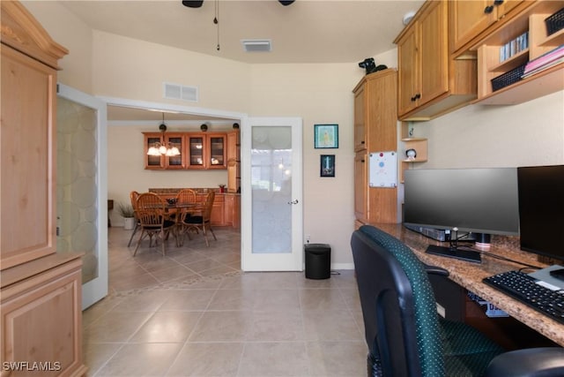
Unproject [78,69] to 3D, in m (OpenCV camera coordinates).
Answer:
(-1.94, -1.14, 2.44)

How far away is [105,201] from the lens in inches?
105

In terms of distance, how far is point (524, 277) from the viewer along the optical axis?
3.46ft

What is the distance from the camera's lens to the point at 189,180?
6.68 metres

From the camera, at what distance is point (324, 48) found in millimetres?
2996

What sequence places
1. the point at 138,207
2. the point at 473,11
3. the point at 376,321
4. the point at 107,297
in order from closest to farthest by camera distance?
the point at 376,321 < the point at 473,11 < the point at 107,297 < the point at 138,207

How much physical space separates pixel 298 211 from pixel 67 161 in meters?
2.50

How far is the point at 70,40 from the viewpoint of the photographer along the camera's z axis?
2.34 meters

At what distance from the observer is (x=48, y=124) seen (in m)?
1.47

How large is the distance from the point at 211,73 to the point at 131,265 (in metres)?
2.91

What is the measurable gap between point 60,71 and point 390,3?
2.97m

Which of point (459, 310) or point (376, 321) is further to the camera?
point (459, 310)

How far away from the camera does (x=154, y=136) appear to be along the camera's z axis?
6449 mm

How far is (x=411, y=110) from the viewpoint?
91.7 inches

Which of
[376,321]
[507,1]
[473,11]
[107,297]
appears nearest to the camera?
[376,321]

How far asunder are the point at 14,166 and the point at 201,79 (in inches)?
89.8

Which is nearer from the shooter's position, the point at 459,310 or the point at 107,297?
the point at 459,310

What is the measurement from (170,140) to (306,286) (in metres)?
5.20

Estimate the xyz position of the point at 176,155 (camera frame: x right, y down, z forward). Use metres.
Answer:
(-2.65, -0.82, 6.45)

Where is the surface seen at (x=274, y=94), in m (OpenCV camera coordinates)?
(-0.10, -1.27, 3.47)

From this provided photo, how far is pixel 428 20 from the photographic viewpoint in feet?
6.51

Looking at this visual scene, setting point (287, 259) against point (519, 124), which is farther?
point (287, 259)

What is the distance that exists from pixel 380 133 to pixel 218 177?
15.8ft
